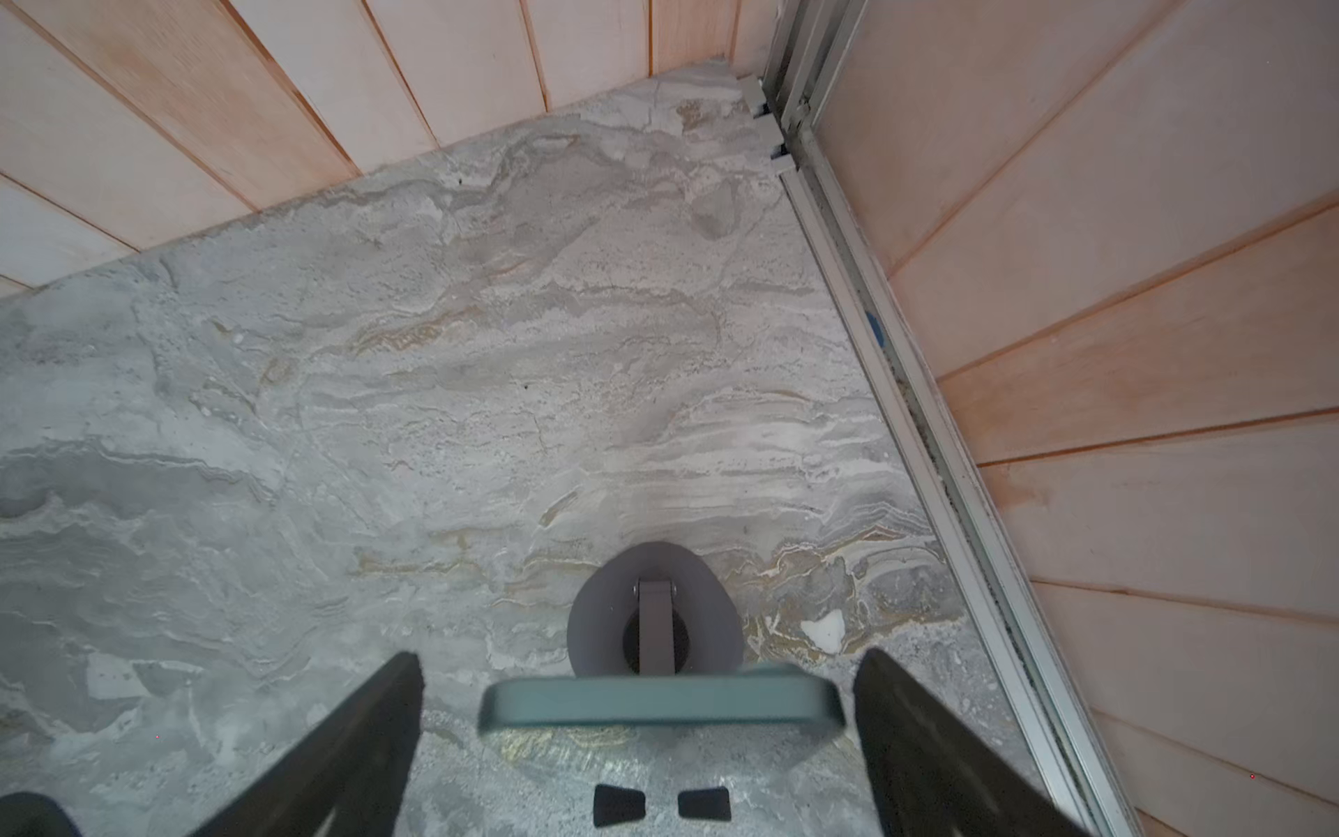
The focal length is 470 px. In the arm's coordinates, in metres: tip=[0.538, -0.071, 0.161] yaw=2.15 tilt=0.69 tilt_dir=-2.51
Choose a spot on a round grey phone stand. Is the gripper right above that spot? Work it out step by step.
Round grey phone stand: at (653, 620)
Where the gripper would land: (631, 678)
Gap right in the image ~ 0.004 m
Gap up in the image ~ -0.014 m (as if seen from straight overhead; perspective puts the point's pixel above the landing spot)
Image right, in the arm's axes = (cos(yaw), sin(yaw)) = (cos(2.15), sin(2.15)) = (-0.547, 0.837)
Image up, in the arm's axes = (-sin(yaw), cos(yaw)) = (-0.837, -0.547)
Move = gap right * image right + gap up * image up = 0.004 * (-0.547, 0.837) + (-0.014) * (-0.837, -0.547) = (0.010, 0.011) m
Target = tip + move = (0.538, -0.071) + (0.010, 0.011) = (0.548, -0.060) m
Distance to move = sqrt(0.010**2 + 0.011**2) = 0.015 m
Lined up (within 0.02 m)? 0.015 < 0.02, so yes
